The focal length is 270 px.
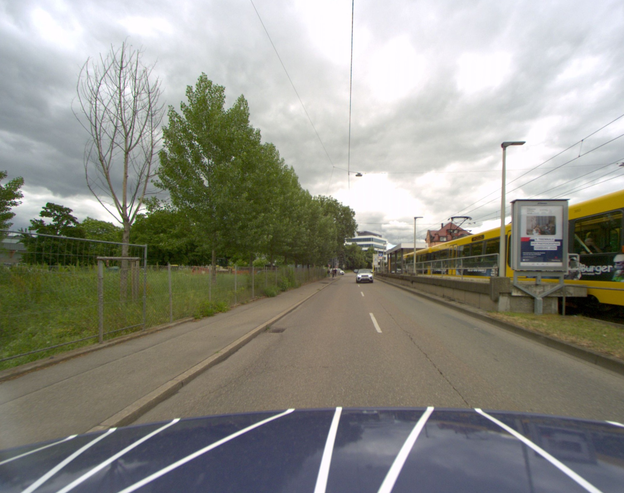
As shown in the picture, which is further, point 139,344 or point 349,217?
point 349,217

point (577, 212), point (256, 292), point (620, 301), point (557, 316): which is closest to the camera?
point (620, 301)

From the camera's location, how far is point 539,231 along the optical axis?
22.8 feet

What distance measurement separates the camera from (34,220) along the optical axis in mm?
48341

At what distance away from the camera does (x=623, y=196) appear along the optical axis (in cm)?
616

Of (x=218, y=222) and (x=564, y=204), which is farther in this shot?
(x=218, y=222)

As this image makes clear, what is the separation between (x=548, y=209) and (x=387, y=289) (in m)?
13.6

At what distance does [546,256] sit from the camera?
6.82 metres

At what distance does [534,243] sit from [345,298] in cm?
982

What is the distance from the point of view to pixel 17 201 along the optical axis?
18.5 meters

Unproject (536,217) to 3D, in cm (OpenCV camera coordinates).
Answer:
(622, -81, 701)

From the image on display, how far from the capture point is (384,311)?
10.0 metres

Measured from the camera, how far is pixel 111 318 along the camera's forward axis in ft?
25.7

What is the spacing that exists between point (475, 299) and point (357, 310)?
4.28m

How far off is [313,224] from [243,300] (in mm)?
16635

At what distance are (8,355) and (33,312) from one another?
2.45m

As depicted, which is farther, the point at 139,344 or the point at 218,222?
the point at 218,222

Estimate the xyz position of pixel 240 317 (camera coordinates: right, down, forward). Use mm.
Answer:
(-2400, 2443, 9332)

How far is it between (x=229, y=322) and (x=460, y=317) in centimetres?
739

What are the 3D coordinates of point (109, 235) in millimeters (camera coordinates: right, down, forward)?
(-48518, -2164, 71568)

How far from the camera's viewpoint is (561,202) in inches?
270

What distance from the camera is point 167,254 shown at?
52.9 metres

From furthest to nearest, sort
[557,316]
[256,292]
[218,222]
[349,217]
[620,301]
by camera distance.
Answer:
[349,217] → [256,292] → [218,222] → [557,316] → [620,301]
